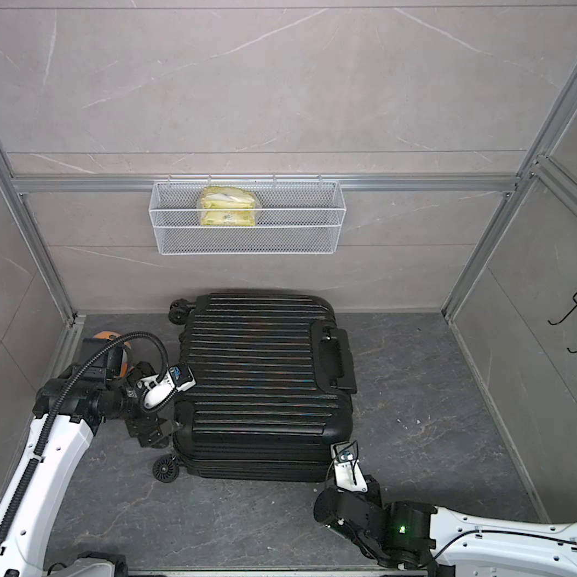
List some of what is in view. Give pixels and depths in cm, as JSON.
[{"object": "white wire mesh basket", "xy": [208, 218], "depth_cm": 88.1}]
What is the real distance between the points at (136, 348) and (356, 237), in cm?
67.6
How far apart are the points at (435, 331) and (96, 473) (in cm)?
101.1
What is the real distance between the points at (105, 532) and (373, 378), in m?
0.748
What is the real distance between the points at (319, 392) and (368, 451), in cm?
26.0
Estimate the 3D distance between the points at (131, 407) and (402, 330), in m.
0.877
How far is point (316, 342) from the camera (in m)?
0.882
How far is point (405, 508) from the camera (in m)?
0.584
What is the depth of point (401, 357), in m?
1.128
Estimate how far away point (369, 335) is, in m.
1.180
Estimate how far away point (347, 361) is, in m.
0.860
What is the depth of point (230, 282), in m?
1.200
